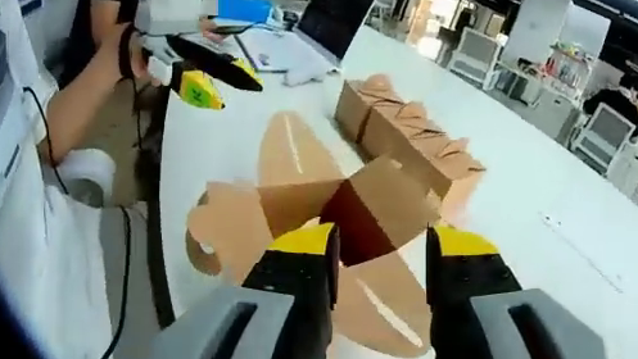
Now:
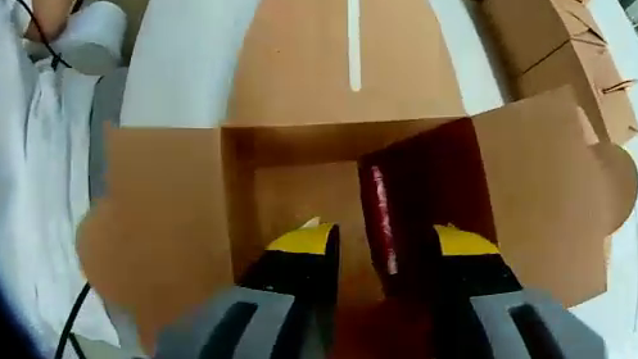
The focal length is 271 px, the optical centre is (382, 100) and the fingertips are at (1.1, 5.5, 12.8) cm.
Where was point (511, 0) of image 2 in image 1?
[374, 134]
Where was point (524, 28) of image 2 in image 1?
[385, 147]
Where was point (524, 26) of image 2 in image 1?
[385, 145]
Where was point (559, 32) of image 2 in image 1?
[402, 139]
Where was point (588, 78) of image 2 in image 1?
[424, 154]
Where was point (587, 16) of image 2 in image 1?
[425, 123]
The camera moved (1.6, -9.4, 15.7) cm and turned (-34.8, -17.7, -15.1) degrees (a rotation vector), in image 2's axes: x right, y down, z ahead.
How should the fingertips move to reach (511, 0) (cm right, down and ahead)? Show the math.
In image 1: (374, 134)
Lens distortion: too large to triangulate
Depth by eye ≈ 23.3 cm
Right of the camera ≈ 12.8 cm
Down from the camera ≈ -9.9 cm
From the fingertips = (right, down, depth) − fingertips = (12.8, -9.9, 23.3) − (1.1, 5.5, 12.8) = (11.7, -15.4, 10.5) cm
If I closed now, would that point be between the fingertips? no
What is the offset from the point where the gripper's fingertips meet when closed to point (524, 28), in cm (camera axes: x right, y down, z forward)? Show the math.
In image 1: (385, 147)
Lens distortion: too large to triangulate
Depth by eye ≈ 22.3 cm
Right of the camera ≈ 13.3 cm
Down from the camera ≈ -6.7 cm
From the fingertips = (right, down, depth) − fingertips = (13.3, -6.7, 22.3) − (1.1, 5.5, 12.8) = (12.2, -12.2, 9.5) cm
If I closed now, would that point be between the fingertips? no
